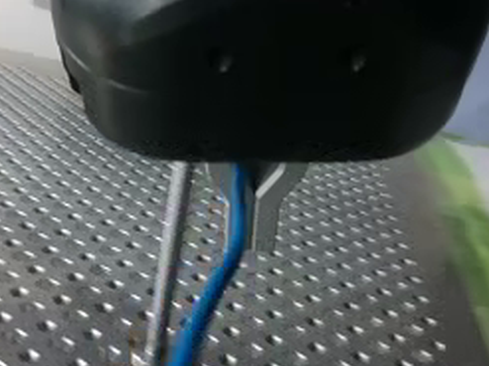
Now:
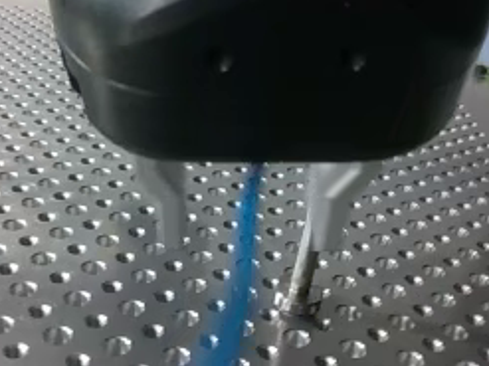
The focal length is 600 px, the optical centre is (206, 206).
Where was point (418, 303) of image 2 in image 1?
[270, 362]
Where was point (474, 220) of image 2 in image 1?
[348, 280]
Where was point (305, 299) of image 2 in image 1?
[161, 361]
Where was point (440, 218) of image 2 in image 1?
[317, 278]
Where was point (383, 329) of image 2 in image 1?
out of view
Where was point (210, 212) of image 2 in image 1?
[100, 272]
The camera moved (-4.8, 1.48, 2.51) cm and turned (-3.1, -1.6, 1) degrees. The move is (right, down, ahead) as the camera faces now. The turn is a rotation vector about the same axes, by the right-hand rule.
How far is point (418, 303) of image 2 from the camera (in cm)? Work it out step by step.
Same point in image 1: (270, 362)
Lens distortion: small
Corrected for the turn = (270, 362) rotated by (3.1, 1.6, -1) degrees = (289, 327)
Shift in x = 289 - 418 = -129 px
Pixels from centre = 289 - 206 = 83 px
Depth = (focal length * move right - pixels from centre * move ahead) / shift = (600 * (-4.8) - 83 * 2.51) / (-129) = (-2880 - 208.33) / (-129) = -3088.33 / (-129) = 23.9 cm
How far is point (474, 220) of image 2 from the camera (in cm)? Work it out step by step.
Same point in image 1: (348, 280)
Lens distortion: small
Corrected for the turn = (348, 280) rotated by (3.1, 1.6, -1) degrees = (366, 245)
Shift in x = 366 - 474 = -108 px
Pixels from centre = 366 - 206 = 160 px
Depth = (focal length * move right - pixels from centre * move ahead) / shift = (600 * (-4.8) - 160 * 2.51) / (-108) = (-2880 - 401.6) / (-108) = -3281.6 / (-108) = 30.4 cm
